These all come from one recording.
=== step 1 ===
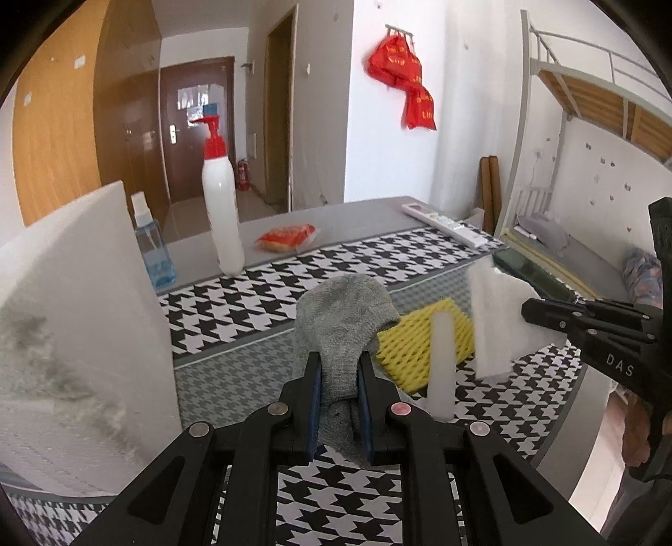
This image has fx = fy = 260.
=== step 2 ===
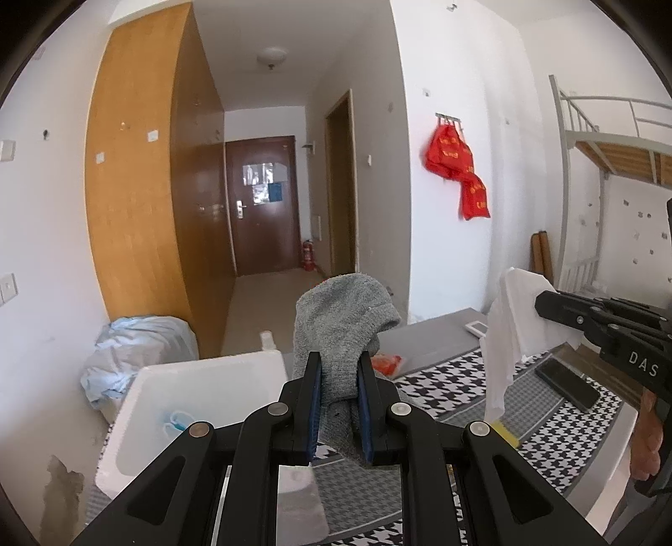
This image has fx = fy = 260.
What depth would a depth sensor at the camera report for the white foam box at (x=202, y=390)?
25.0 centimeters, roughly.

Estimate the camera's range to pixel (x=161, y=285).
It's 116.0 centimeters away.

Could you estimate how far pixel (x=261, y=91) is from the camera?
The camera is 243.0 centimeters from pixel (x=261, y=91).

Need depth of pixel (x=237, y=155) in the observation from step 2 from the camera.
It's about 310.7 centimeters away.

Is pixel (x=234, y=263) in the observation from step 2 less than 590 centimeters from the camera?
yes

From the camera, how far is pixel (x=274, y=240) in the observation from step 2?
Roughly 369.1 centimeters from the viewpoint.

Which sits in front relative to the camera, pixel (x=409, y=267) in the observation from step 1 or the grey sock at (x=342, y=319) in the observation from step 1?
The grey sock at (x=342, y=319) in the observation from step 1 is closer.

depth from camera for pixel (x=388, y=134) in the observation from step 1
Approximately 125.6 centimeters.

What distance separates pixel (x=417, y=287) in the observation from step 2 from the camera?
Maybe 152.1 centimeters.

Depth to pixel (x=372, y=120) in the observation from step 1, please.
116.6 centimeters or so.

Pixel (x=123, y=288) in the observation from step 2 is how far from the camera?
Roughly 108.2 centimeters from the viewpoint.

